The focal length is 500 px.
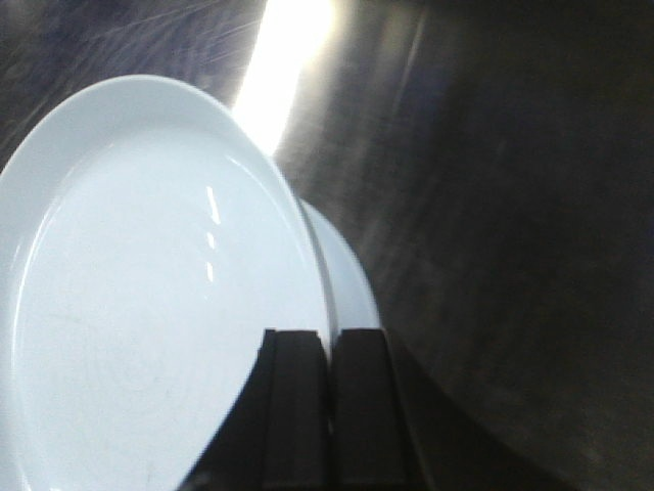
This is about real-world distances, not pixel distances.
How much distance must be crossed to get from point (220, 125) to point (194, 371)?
7.9 cm

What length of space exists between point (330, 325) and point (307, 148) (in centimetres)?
17.3

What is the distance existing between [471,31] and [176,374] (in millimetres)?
244

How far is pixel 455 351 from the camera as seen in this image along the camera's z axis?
0.23 meters

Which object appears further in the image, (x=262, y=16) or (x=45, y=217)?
(x=262, y=16)

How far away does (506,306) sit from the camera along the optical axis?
0.23 metres

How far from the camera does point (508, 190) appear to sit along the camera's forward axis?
251mm

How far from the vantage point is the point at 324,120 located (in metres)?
0.29

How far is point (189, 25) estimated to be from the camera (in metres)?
0.33

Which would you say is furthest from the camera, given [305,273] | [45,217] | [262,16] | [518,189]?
[262,16]

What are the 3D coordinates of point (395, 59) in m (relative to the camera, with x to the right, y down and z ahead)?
(0.040, -0.098, 0.296)

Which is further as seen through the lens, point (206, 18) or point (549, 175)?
point (206, 18)

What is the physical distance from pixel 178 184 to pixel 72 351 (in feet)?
0.25

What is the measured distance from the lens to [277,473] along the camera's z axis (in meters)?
0.07

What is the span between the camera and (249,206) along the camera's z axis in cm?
15.4

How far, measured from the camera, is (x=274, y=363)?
0.10 m

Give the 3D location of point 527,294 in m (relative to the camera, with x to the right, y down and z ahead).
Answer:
(0.089, 0.028, 0.229)

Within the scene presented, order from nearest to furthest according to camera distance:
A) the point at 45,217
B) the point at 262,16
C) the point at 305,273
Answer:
1. the point at 305,273
2. the point at 45,217
3. the point at 262,16

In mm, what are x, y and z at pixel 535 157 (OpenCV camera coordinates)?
(104, -36, 256)

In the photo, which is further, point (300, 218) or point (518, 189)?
point (518, 189)

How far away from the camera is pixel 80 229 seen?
188mm

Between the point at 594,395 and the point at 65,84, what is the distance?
36.2 cm

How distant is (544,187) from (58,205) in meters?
0.21
